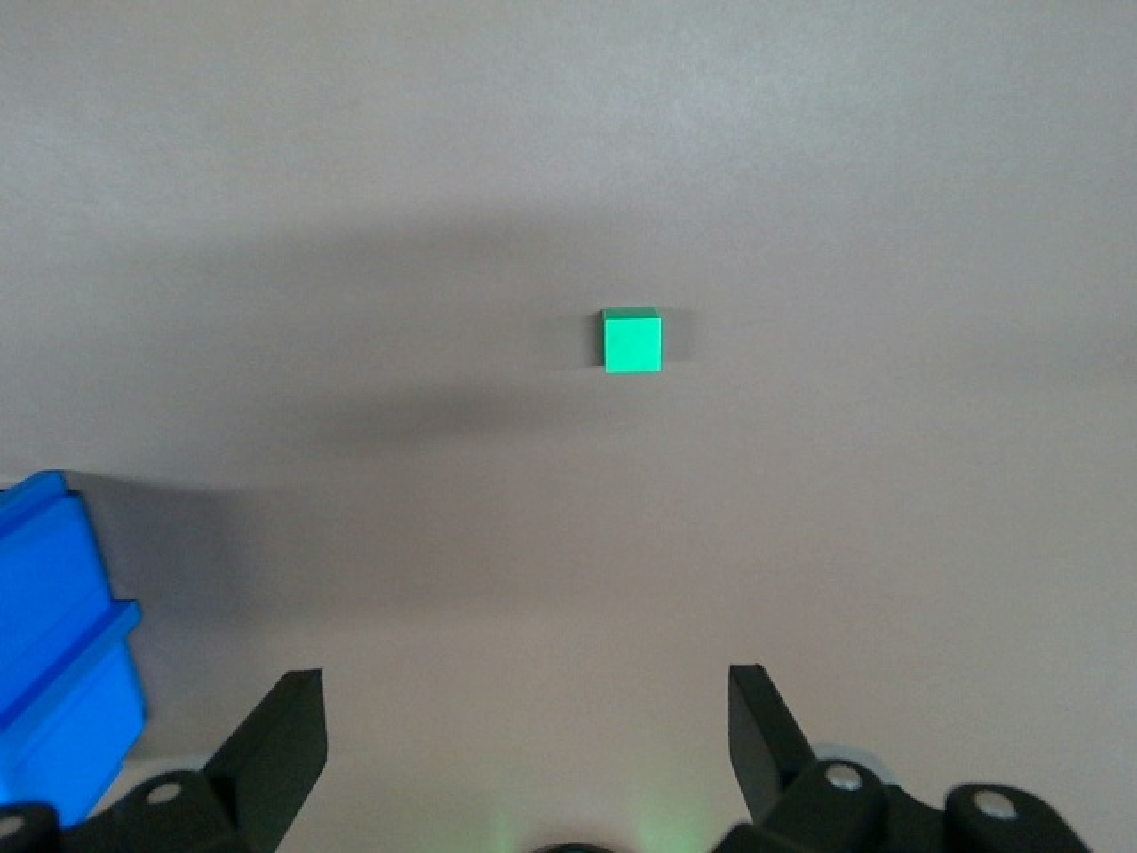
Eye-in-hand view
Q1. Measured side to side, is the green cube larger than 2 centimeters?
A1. Yep

